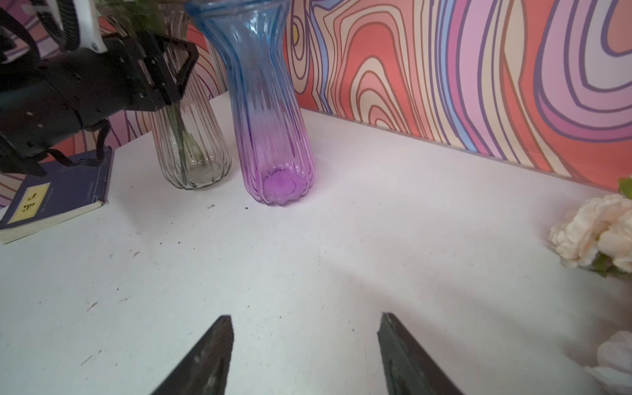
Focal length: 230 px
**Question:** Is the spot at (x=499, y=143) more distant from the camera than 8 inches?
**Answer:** Yes

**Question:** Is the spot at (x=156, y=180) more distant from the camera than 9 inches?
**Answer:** Yes

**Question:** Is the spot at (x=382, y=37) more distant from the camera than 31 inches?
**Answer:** No

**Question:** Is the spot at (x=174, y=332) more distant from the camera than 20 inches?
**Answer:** No

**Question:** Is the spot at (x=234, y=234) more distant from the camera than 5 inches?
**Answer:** Yes

